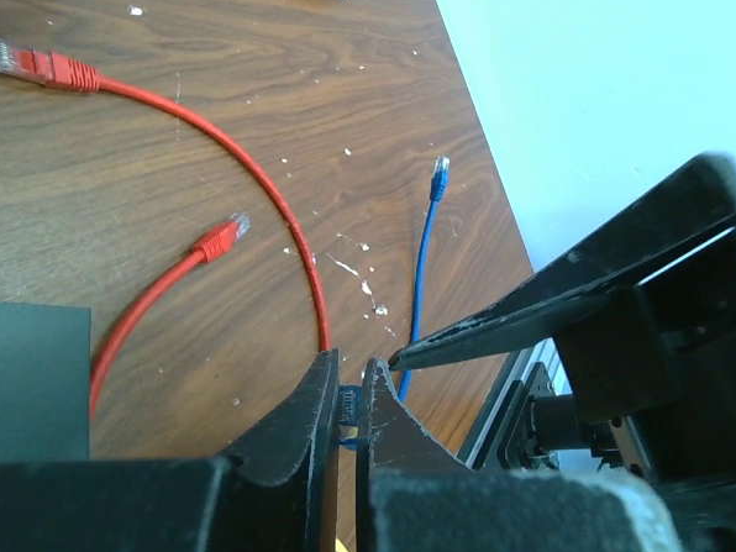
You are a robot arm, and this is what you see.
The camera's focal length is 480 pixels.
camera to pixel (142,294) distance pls Around 8.9 inches.
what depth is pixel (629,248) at Around 5.9 inches.
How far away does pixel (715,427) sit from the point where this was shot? Around 5.7 inches.
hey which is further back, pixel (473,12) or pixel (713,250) Pixel (473,12).
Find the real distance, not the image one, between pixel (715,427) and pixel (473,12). Around 28.5 inches.
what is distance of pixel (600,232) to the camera Around 6.1 inches.
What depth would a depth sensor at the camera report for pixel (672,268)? Around 6.4 inches.
